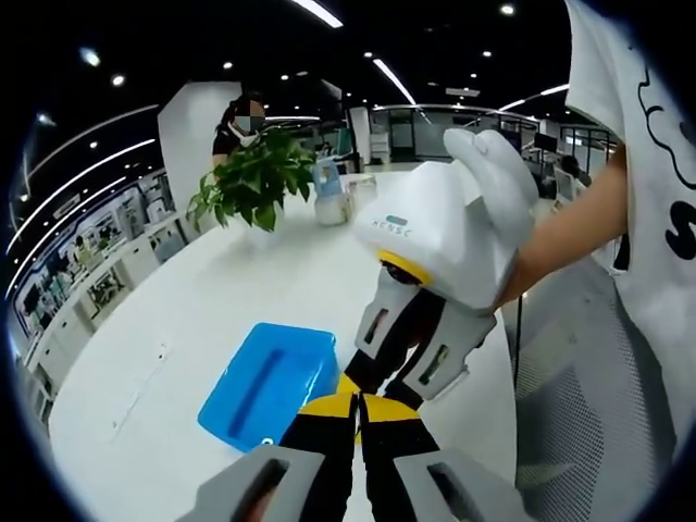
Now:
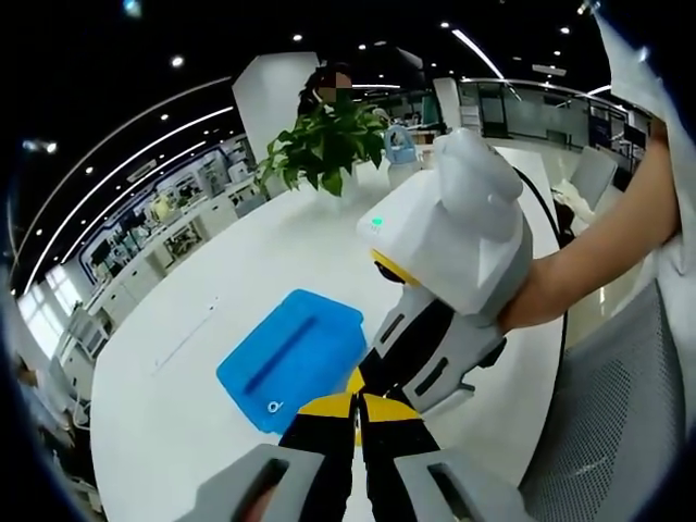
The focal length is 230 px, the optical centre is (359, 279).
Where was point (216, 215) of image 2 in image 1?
[137, 259]
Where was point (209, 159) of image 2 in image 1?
[127, 197]
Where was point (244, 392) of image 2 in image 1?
[229, 433]
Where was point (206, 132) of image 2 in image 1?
[127, 166]
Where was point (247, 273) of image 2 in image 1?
[190, 316]
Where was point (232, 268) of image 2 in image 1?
[171, 312]
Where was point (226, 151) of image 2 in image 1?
[144, 189]
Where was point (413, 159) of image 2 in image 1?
[339, 191]
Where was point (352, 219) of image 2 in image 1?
[285, 252]
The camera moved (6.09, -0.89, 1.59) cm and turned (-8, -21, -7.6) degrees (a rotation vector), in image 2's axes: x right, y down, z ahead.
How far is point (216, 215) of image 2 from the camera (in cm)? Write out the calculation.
Same point in image 1: (137, 259)
Lens distortion: too large to triangulate
Depth ≈ 210.1 cm
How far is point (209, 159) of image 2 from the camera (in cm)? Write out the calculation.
Same point in image 1: (127, 197)
Lens distortion: too large to triangulate
Depth ≈ 351.8 cm
